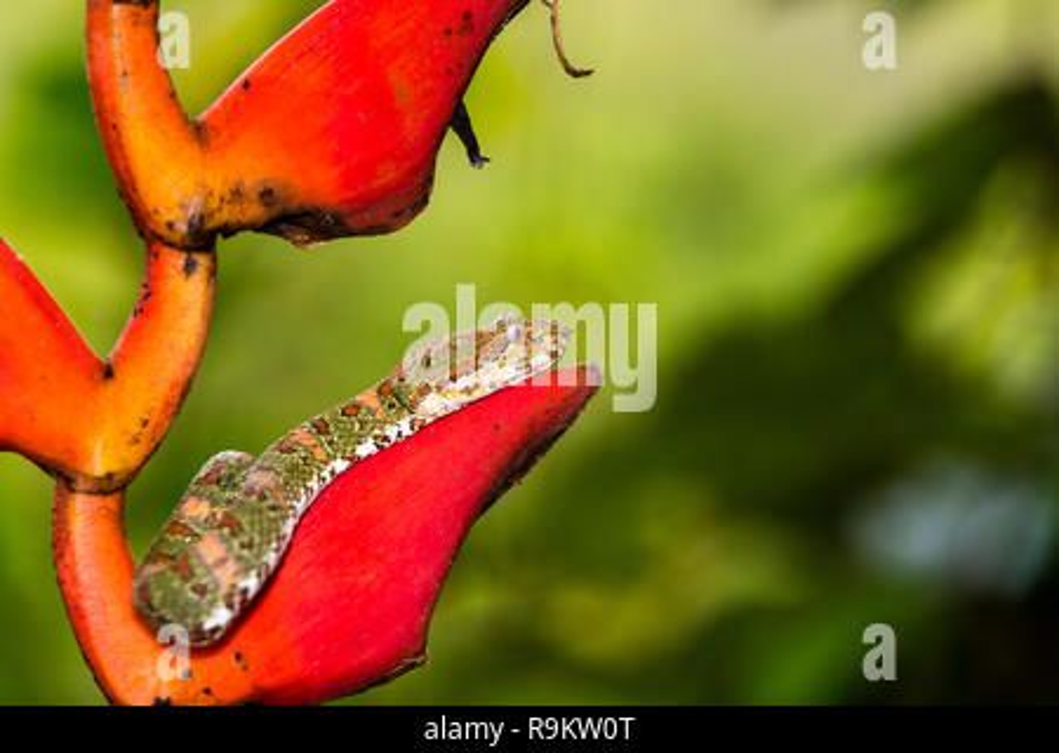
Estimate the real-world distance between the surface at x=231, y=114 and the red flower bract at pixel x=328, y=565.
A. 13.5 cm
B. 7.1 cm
B.
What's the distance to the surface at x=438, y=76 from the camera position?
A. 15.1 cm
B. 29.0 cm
B.
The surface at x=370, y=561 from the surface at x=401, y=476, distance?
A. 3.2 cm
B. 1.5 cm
B.
